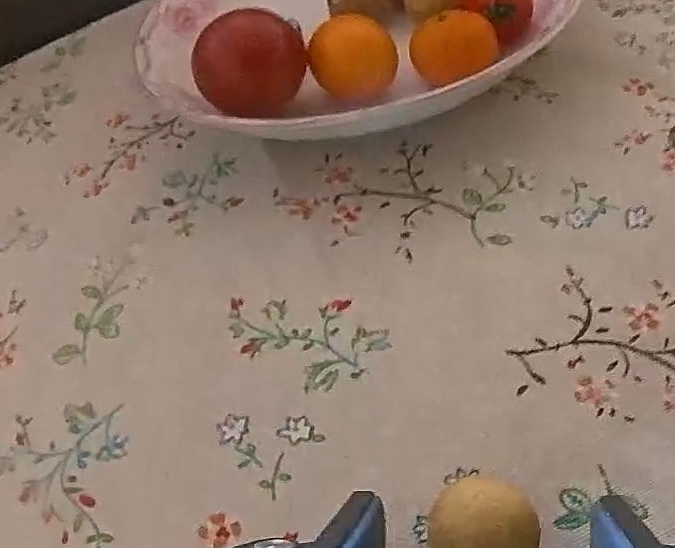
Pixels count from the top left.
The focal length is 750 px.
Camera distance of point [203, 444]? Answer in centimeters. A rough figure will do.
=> 20 centimeters
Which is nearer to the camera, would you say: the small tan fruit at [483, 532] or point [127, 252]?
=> the small tan fruit at [483, 532]
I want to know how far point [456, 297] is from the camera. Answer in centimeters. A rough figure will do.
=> 22 centimeters
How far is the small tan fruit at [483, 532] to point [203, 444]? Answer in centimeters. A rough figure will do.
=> 9 centimeters
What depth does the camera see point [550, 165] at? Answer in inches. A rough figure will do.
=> 10 inches
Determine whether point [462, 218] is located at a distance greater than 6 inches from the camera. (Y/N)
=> Y
